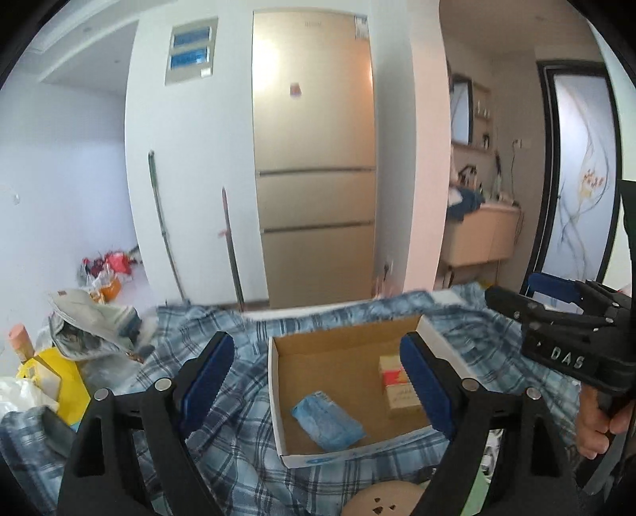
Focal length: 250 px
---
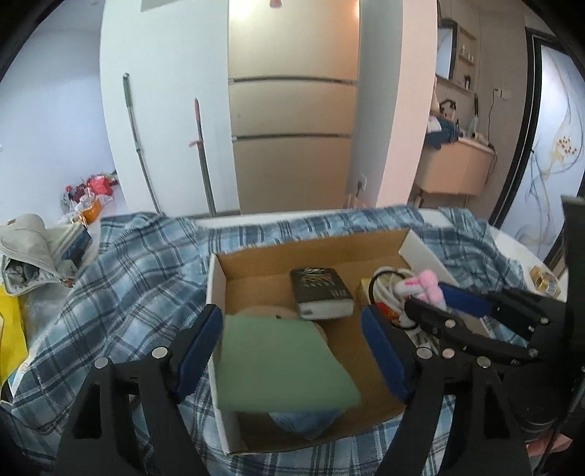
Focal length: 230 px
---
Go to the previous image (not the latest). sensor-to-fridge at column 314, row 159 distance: 94 cm
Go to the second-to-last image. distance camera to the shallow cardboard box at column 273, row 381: 26 cm
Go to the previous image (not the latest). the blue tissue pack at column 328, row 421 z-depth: 22 cm
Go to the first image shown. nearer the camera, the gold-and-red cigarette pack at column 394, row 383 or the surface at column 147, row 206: The gold-and-red cigarette pack at column 394, row 383
